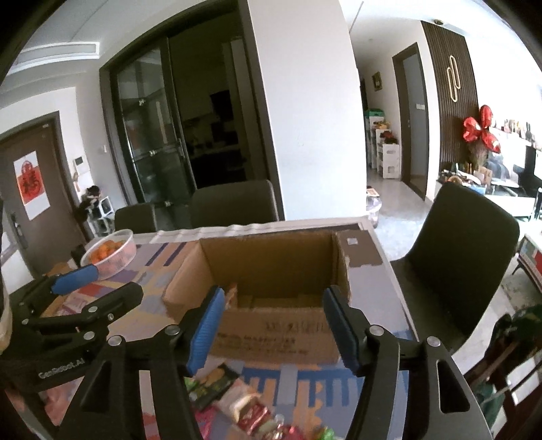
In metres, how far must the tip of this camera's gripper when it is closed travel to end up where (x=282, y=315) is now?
0.083

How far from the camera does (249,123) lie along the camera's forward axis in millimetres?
1362

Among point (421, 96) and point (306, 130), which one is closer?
point (306, 130)

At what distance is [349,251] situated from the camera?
494 millimetres

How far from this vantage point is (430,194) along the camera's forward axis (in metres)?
2.003

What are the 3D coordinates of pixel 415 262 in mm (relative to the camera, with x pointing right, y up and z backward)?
(533, -112, -653)

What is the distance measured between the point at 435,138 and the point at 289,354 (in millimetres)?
2558

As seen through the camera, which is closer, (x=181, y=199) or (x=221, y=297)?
(x=221, y=297)

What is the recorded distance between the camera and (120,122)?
4.468 ft

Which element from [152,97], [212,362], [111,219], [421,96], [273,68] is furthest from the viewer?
[421,96]

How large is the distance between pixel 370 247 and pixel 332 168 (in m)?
0.919

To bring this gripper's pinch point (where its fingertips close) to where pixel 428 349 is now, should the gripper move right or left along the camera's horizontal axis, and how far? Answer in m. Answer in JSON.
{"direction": "right", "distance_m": 0.061}

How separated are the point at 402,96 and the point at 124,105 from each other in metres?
3.606

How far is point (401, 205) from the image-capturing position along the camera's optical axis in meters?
2.197

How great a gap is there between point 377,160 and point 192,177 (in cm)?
313.5

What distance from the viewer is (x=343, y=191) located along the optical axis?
1.345 meters

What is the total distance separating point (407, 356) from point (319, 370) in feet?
0.820

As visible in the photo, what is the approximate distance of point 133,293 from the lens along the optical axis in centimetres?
11.7

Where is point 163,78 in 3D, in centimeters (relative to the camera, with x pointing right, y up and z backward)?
(-89.8, 125.5, -115.7)

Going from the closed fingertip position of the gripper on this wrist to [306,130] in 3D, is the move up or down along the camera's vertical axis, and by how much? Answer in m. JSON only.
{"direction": "up", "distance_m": 0.677}

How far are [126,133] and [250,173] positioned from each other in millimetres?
1294

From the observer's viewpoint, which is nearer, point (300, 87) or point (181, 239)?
point (181, 239)

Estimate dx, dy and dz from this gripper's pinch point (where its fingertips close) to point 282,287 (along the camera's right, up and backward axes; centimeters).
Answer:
(1.4, -6.3, -24.6)

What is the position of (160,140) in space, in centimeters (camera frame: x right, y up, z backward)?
(-96.9, 79.2, -146.1)

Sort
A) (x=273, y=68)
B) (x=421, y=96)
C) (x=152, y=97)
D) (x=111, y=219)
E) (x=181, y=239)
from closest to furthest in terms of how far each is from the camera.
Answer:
(x=181, y=239) < (x=273, y=68) < (x=152, y=97) < (x=111, y=219) < (x=421, y=96)

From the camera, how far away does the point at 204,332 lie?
81mm

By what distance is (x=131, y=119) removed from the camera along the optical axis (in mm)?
1373
